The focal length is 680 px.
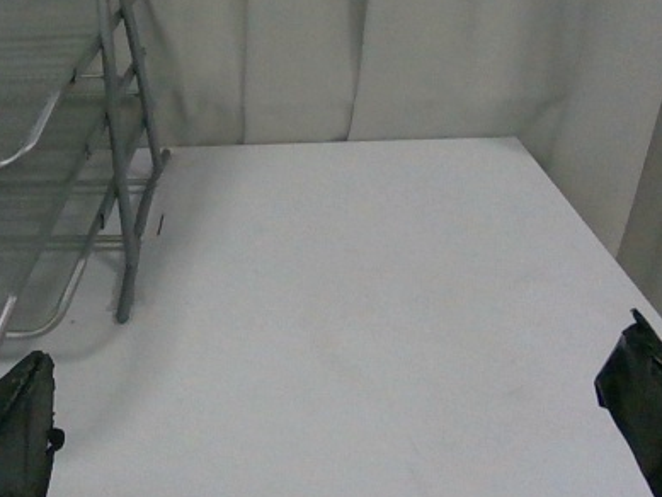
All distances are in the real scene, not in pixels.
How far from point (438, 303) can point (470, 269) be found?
55 millimetres

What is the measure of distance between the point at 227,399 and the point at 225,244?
0.174 m

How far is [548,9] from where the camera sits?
68.0cm

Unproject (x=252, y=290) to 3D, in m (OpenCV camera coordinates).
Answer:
(-0.062, 0.032, 0.532)

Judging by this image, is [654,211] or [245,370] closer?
[245,370]

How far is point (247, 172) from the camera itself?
0.684 m

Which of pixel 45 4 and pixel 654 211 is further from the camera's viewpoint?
pixel 654 211

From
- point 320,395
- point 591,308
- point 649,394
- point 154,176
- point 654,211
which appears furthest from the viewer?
point 654,211

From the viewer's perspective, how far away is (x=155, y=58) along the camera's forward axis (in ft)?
2.130

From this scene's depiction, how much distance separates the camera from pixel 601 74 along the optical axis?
681mm

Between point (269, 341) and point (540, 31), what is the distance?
0.431 meters

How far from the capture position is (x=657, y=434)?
0.317 ft

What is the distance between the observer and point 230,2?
2.057 feet

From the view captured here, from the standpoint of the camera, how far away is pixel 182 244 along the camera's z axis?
575 millimetres

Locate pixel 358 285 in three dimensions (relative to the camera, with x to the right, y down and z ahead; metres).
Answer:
(0.020, 0.028, 0.545)

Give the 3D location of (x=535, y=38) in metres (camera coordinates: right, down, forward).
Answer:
(0.204, -0.212, 0.695)

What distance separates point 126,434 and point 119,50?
34.3 cm

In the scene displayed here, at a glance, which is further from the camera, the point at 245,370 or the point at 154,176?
the point at 154,176

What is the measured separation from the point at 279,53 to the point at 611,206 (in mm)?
370

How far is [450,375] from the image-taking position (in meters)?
0.469

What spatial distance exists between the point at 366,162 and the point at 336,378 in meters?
0.308

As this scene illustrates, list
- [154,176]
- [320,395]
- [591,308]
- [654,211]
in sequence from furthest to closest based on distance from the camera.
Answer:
[654,211] → [154,176] → [591,308] → [320,395]

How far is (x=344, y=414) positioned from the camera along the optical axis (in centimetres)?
43.5
